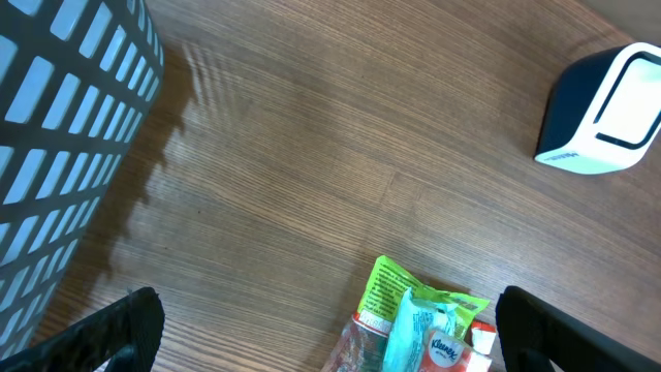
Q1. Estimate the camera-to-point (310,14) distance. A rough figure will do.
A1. Approximately 13 inches.

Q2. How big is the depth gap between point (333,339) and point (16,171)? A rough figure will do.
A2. Approximately 8 inches.

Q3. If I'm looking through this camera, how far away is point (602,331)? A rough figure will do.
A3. Approximately 16 inches.

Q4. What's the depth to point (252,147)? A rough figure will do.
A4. Approximately 13 inches.

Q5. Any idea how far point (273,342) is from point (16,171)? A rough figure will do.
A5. Approximately 10 inches.

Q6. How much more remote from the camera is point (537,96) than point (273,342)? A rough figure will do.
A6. Approximately 2 inches.

